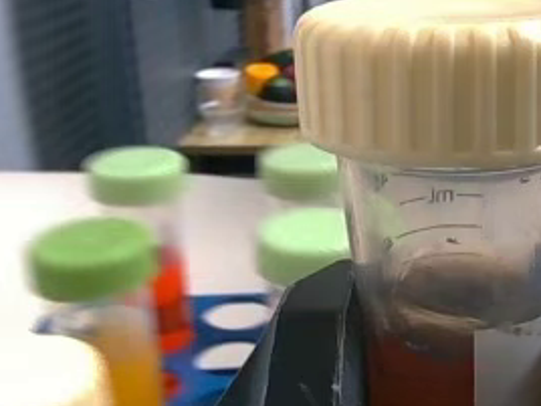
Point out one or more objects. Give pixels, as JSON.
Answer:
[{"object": "clear tube", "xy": [463, 392]}]

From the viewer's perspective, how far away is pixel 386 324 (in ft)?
0.265

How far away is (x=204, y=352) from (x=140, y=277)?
92mm

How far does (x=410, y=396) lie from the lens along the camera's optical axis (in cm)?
8.1

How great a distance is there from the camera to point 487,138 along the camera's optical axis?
0.217 ft

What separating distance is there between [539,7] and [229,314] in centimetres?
28.7

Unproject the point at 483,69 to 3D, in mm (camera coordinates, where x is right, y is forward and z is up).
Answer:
(18, 64, 11)

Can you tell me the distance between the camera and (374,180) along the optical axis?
0.241 feet

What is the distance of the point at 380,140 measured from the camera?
69 mm

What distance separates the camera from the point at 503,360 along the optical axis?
7.6 cm

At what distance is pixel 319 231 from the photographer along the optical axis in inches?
9.15

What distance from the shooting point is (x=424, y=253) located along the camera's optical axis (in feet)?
0.243

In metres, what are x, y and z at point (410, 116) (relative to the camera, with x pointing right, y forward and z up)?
(0.012, 0.067, 0.007)
